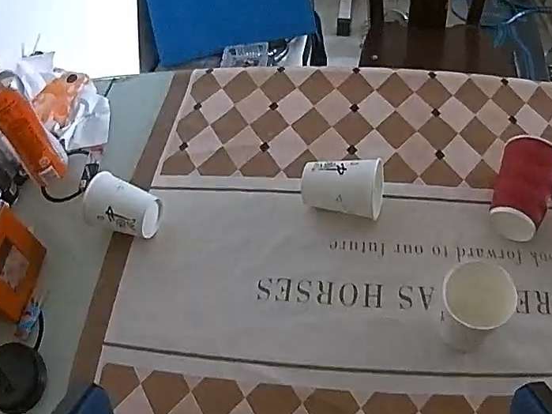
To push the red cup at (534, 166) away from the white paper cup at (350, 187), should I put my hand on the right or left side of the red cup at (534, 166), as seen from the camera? Left
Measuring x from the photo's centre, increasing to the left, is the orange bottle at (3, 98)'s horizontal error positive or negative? Positive
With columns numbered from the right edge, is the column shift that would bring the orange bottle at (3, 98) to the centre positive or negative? Negative
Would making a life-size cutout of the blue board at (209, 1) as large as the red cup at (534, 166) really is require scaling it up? No
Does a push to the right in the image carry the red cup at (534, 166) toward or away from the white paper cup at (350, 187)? Away from
